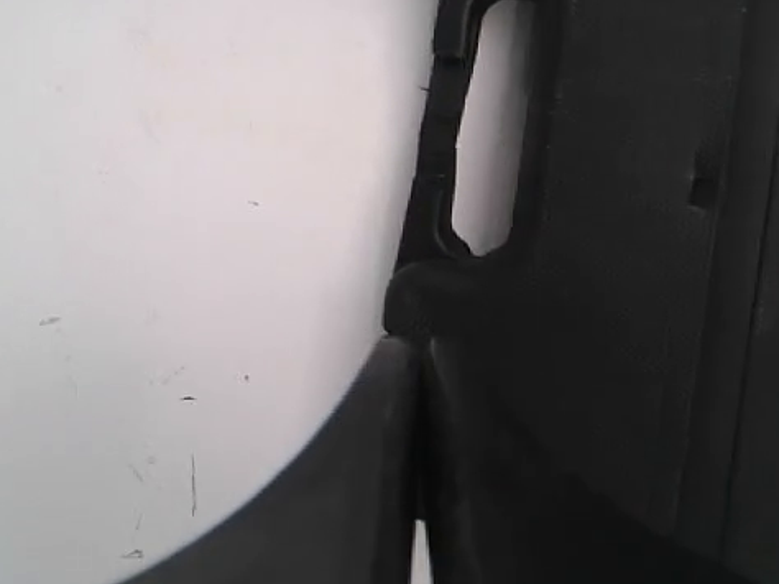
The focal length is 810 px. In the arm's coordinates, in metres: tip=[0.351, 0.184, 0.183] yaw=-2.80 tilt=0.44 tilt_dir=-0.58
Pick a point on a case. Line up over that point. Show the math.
Case: at (671, 188)
Where the gripper would land: (524, 326)
Gap right in the picture ≈ 0.042 m
Gap up in the picture ≈ 0.044 m
Picture right, in the arm's axes = (cos(yaw), sin(yaw)) = (cos(-2.80), sin(-2.80)) = (-0.942, -0.335)
Picture up, in the arm's axes = (-sin(yaw), cos(yaw)) = (0.335, -0.942)
Move = gap right × picture right + gap up × picture up = 0.042 × (-0.942, -0.335) + 0.044 × (0.335, -0.942) = (-0.025, -0.056) m
New position = tip + move = (0.351, 0.184) + (-0.025, -0.056) = (0.326, 0.128) m
Distance to move = √((-0.025)² + (-0.056)²) = 0.061 m
Lined up to begin with (within 0.02 m)? 0.061 ≥ 0.02, so no
